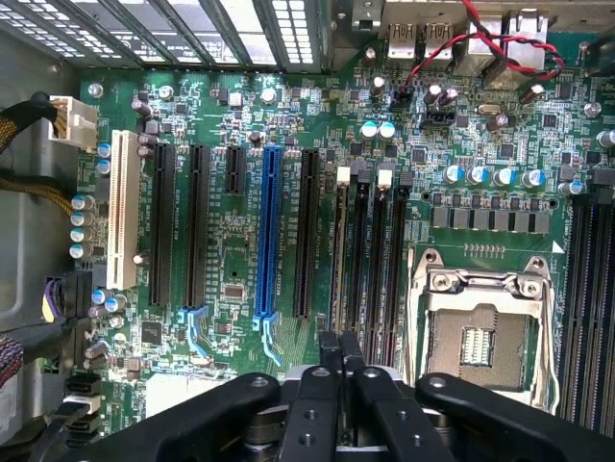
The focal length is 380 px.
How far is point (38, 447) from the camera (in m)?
0.197
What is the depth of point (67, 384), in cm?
21.5
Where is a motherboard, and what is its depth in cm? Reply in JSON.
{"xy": [241, 242], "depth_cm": 21.2}
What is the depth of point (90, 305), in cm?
21.7
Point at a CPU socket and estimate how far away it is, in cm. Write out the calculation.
Location: (479, 332)
Edges: (407, 325), (551, 334)
Size in the image = sqrt((551 - 407)^2 + (334 - 325)^2) = 144 px
True size ≈ 7.5 cm
Depth = focal length * true size / size in the image = 380 * 7.5 / 144 = 19.8 cm
